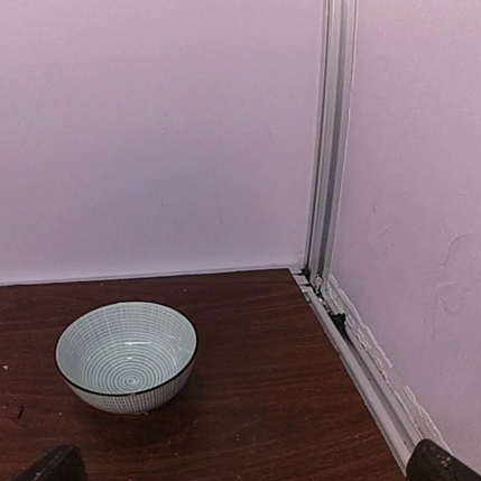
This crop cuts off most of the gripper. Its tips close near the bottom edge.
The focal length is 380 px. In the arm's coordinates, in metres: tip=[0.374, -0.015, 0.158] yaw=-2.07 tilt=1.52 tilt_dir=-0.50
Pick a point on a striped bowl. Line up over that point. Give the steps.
Striped bowl: pixel (127, 353)
Going straight down, the gripper lands: below the picture
Offset right in the picture ≈ -0.096 m
Offset up in the picture ≈ 0.186 m
Picture right, in the arm's axes = (cos(yaw), sin(yaw)) = (cos(-2.07), sin(-2.07)) = (-0.479, -0.878)
Picture up, in the arm's axes = (-sin(yaw), cos(yaw)) = (0.878, -0.479)
Move = offset right × picture right + offset up × picture up = -0.096 × (-0.479, -0.878) + 0.186 × (0.878, -0.479) = (0.209, -0.005) m
Target = tip + move = (0.374, -0.015) + (0.209, -0.005) = (0.583, -0.020) m
Distance to move = √(0.209² + (-0.005)²) = 0.209 m
Lined up to begin with (within 0.02 m)? 0.209 ≥ 0.02, so no
